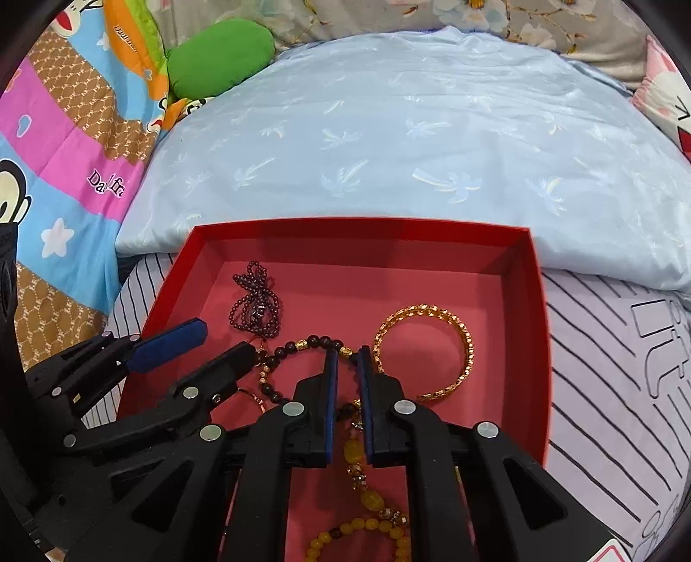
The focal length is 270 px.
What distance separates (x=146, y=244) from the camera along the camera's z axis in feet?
0.775

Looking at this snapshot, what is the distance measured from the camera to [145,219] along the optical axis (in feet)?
0.812

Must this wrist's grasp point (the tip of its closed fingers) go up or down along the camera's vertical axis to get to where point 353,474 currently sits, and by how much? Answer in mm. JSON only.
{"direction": "down", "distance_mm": 63}

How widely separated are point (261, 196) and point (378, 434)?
20.4 cm

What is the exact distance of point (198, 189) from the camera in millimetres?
241

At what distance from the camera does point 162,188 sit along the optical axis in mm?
273

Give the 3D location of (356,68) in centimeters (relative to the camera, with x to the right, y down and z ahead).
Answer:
(1.7, -41.3, 36.9)

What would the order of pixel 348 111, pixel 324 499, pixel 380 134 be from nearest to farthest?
pixel 324 499 → pixel 380 134 → pixel 348 111

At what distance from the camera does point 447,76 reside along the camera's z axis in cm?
28.5

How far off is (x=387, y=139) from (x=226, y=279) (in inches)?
7.38

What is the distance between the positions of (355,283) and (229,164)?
206mm

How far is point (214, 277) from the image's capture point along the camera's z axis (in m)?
0.215

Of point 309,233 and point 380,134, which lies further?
point 380,134

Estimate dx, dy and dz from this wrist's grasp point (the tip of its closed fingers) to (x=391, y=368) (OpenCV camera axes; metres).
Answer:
(0.025, 0.008, 0.021)

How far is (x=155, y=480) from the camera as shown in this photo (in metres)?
0.039

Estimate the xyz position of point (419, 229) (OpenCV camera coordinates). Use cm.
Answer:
(4.1, -3.5, 14.5)

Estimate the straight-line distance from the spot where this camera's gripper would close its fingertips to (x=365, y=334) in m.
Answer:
0.038

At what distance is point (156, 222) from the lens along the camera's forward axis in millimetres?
232

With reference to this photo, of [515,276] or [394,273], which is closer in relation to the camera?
[515,276]

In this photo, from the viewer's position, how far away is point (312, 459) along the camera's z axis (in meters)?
0.061

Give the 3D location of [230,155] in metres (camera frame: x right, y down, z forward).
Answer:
(-0.136, -0.158, 0.264)

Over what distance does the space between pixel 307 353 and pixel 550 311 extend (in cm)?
16.4

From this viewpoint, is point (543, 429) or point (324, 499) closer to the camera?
point (543, 429)

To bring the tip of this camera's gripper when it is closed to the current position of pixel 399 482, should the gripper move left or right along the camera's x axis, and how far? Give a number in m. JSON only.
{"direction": "right", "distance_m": 0.027}

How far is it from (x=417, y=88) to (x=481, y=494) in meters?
0.389

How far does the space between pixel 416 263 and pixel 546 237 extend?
91 mm

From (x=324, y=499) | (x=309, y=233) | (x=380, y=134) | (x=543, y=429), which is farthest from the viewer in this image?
(x=380, y=134)
